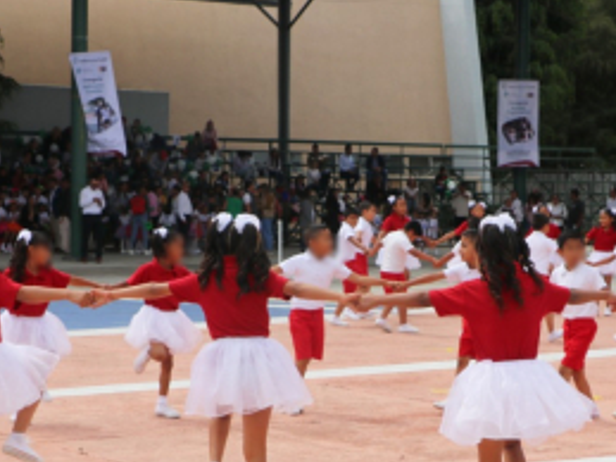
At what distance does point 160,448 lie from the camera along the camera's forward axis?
33.8 feet

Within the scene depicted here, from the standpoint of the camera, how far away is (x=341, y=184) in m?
38.7

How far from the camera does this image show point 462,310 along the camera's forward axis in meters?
7.06

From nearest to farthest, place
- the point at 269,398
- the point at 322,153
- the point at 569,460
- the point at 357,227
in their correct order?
1. the point at 269,398
2. the point at 569,460
3. the point at 357,227
4. the point at 322,153

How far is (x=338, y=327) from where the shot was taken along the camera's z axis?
18970mm

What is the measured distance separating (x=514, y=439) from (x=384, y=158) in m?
32.9

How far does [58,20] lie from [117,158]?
8132 mm

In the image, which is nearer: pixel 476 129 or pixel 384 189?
pixel 384 189

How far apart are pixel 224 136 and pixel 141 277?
32346mm

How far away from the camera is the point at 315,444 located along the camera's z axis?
10.6 m

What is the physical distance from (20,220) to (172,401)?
20.1 metres

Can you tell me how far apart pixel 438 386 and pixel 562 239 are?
235cm

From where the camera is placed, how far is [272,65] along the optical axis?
4410 cm

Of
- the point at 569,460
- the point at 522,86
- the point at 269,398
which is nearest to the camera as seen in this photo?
the point at 269,398

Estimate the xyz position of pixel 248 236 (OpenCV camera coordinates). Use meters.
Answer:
(-0.31, 0.03, 7.42)

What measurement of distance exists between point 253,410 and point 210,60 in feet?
120

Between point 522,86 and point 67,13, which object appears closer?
point 522,86

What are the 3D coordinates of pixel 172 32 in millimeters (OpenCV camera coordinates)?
(-3962, -5798, 42687)

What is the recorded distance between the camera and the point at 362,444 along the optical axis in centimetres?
1054

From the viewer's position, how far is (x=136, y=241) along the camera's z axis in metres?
32.7

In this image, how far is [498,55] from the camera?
57.3 meters

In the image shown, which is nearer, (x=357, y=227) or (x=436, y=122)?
(x=357, y=227)

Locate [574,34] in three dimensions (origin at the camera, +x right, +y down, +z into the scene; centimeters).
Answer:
(1107, -814, 6010)
